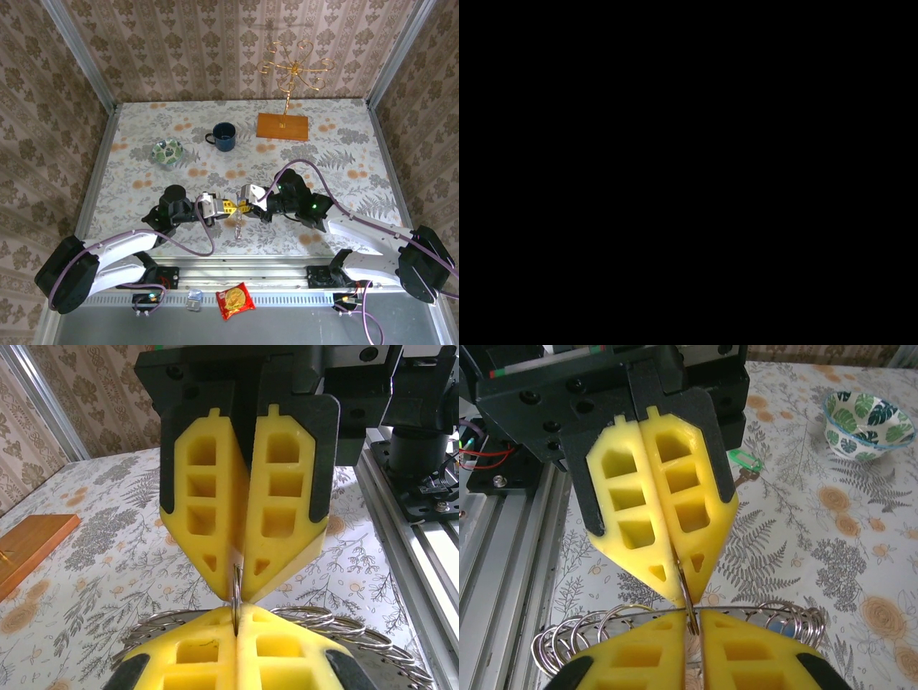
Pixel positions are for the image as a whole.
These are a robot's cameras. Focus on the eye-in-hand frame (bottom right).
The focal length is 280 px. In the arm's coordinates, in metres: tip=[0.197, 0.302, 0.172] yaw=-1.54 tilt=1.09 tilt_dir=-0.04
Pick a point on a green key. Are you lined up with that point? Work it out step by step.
Green key: at (744, 460)
Spot straight below the gripper: (669, 684)
Gap right in the picture ≈ 0.092 m
Gap up in the picture ≈ 0.258 m
Picture right, in the arm's axes = (cos(yaw), sin(yaw)) = (cos(-1.54), sin(-1.54)) = (0.031, -1.000)
Picture up, in the arm's axes = (-sin(yaw), cos(yaw)) = (1.000, 0.031)
Move = gap right × picture right + gap up × picture up = 0.092 × (0.031, -1.000) + 0.258 × (1.000, 0.031) = (0.261, -0.084) m
New position = tip + move = (0.197, 0.302) + (0.261, -0.084) = (0.458, 0.218) m
Length of the move = √(0.261² + (-0.084)²) = 0.274 m
Lined up (within 0.02 m)? 0.274 ≥ 0.02, so no
